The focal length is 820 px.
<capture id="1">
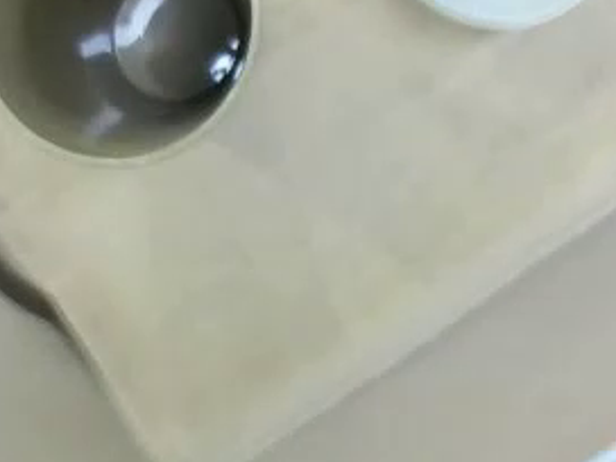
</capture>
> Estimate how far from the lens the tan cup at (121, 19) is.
Depth: 14.8 in.
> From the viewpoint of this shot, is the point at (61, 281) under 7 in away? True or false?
False
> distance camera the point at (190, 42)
The camera is 15.1 in from the point at (190, 42).
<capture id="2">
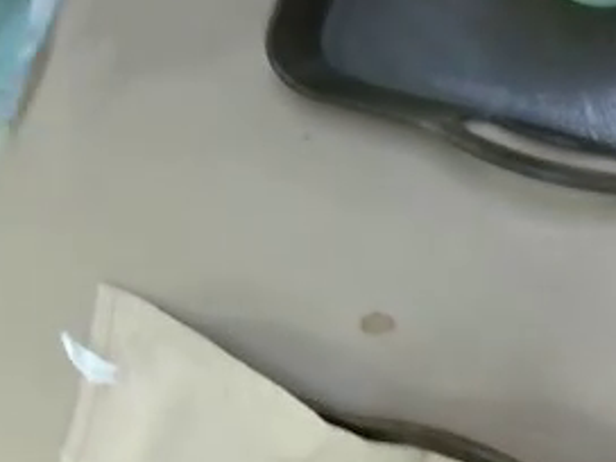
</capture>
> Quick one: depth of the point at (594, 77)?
Roughly 14.3 in from the viewpoint.
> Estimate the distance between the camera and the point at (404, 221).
14.9 in or so.
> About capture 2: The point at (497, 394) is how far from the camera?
I'd say 14.1 in.
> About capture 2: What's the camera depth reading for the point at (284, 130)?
15.7 in from the camera.
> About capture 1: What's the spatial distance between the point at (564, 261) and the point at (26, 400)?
That's roughly 11.8 in.
